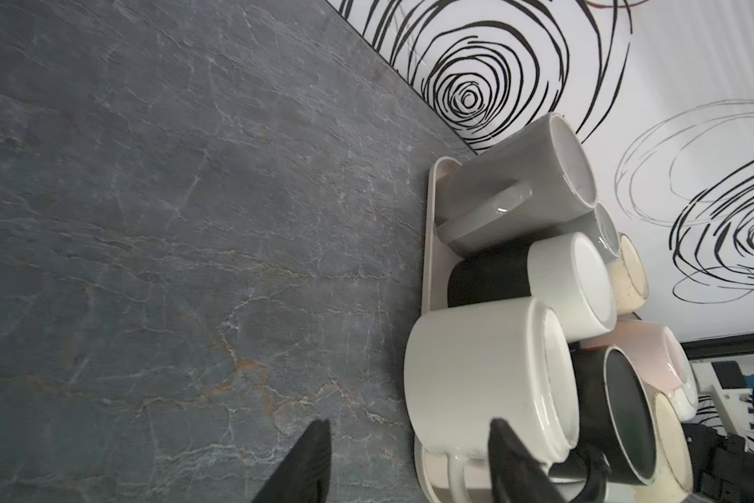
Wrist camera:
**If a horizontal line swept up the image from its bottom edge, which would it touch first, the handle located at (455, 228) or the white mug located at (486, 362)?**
the white mug

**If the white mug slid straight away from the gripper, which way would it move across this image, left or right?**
right

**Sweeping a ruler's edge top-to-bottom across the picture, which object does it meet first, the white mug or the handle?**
the handle

